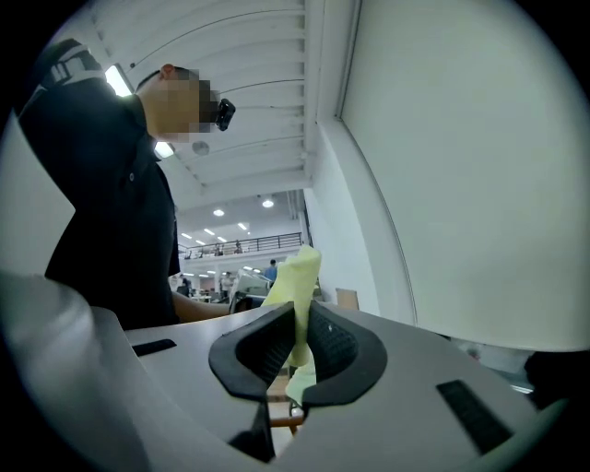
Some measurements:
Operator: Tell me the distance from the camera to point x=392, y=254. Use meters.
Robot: 0.70 m.
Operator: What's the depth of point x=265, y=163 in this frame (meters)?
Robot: 2.00 m.
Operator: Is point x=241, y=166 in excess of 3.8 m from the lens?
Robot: No.
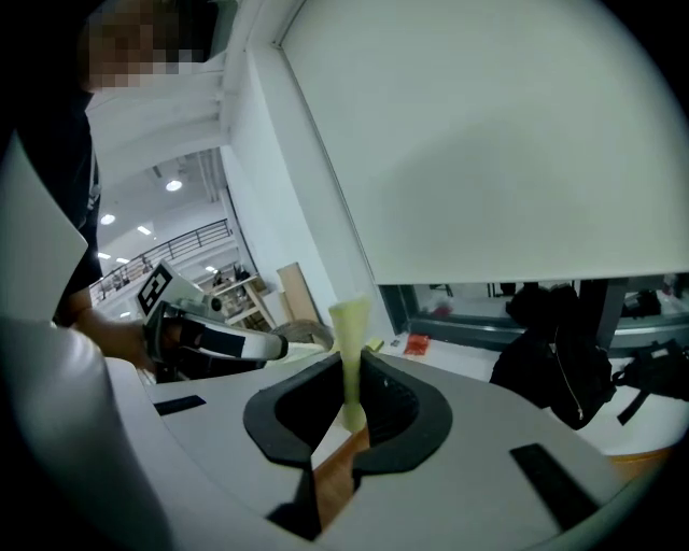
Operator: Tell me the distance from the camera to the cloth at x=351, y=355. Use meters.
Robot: 0.10 m.
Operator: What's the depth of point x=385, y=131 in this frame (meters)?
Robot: 0.43 m.
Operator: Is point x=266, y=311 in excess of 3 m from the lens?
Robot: No.
